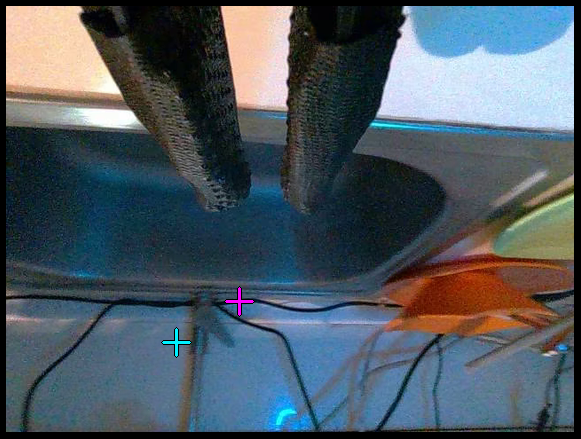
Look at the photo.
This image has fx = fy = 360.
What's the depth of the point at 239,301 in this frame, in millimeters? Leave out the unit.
547

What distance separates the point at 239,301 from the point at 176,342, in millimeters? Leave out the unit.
108

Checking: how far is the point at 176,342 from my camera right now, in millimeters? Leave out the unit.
519

